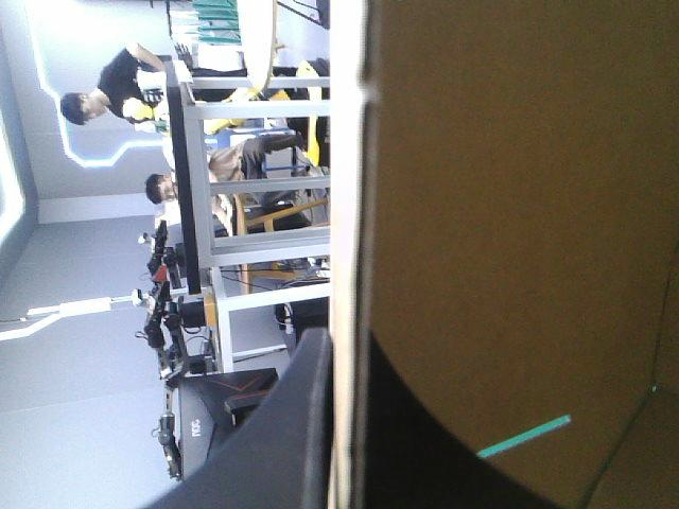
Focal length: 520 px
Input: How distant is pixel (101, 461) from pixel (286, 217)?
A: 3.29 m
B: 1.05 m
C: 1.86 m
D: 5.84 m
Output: C: 1.86 m
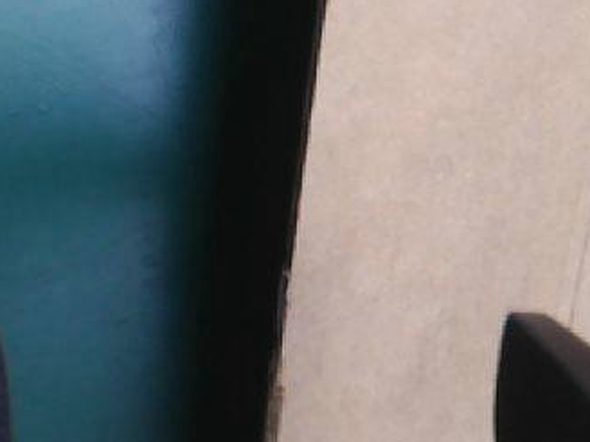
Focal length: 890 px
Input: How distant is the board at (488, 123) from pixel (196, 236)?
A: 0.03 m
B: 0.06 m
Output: B: 0.06 m
